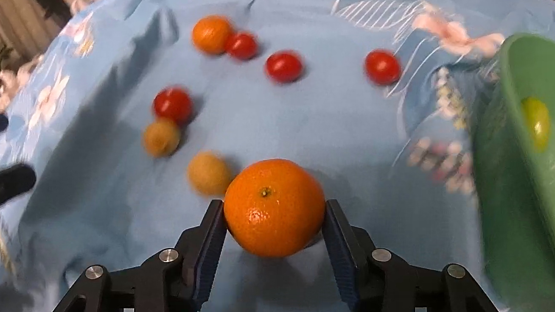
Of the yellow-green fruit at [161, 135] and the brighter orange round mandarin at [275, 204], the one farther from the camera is the yellow-green fruit.
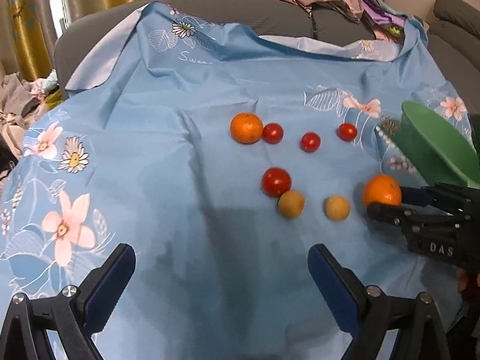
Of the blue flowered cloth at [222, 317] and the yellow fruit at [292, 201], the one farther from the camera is the yellow fruit.
